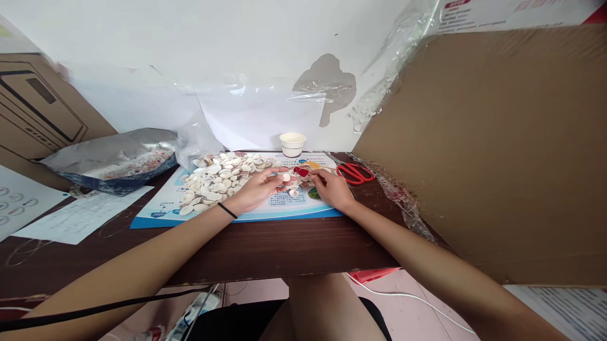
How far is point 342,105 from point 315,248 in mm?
417

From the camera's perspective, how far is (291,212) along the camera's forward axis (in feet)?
0.97

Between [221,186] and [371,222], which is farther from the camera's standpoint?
[221,186]

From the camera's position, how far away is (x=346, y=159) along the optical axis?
1.563 feet

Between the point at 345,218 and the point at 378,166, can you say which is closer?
the point at 345,218

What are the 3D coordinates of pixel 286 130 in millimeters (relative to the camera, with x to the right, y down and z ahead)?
(-42, -153, 423)

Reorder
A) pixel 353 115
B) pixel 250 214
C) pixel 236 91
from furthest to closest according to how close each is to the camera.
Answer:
1. pixel 353 115
2. pixel 236 91
3. pixel 250 214

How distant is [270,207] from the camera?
305 millimetres

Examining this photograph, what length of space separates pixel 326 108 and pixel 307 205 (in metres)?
0.31

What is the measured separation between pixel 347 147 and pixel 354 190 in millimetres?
212

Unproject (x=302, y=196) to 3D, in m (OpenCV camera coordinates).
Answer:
(0.001, 0.077, 0.339)

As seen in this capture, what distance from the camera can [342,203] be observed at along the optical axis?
28.3cm

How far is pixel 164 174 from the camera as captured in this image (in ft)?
1.22

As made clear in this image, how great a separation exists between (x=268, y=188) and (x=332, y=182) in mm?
123

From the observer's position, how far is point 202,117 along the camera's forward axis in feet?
1.20

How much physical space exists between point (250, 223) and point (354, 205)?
0.20m

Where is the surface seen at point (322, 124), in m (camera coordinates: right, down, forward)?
(0.058, -0.172, 0.419)

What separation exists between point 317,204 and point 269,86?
0.36 meters

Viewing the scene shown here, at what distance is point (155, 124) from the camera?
38.5cm

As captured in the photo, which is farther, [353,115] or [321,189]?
[353,115]

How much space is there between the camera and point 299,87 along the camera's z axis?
0.34 m

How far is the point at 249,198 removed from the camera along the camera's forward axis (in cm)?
26.1

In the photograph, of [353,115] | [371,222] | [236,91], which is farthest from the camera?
[353,115]
